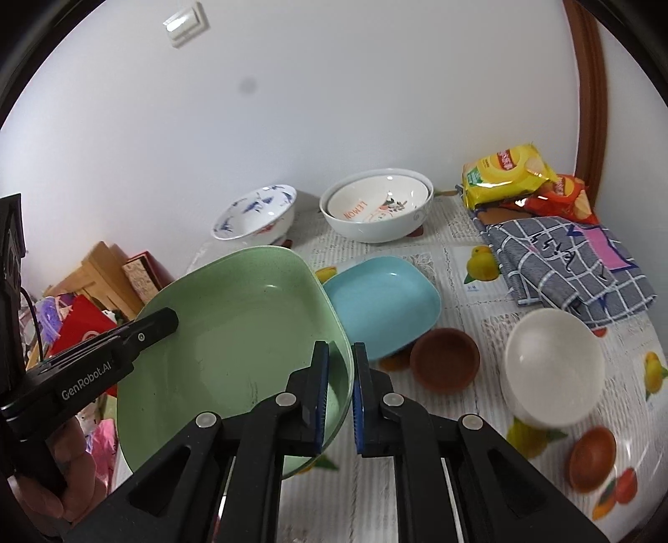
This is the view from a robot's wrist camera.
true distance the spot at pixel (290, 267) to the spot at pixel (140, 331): 10.7 cm
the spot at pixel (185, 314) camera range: 16.6 cm
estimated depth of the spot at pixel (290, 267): 15.7 cm
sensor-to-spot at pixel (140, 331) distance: 12.2 cm
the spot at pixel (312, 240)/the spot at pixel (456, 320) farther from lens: The spot at pixel (312, 240)
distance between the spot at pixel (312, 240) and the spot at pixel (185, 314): 33.0 cm
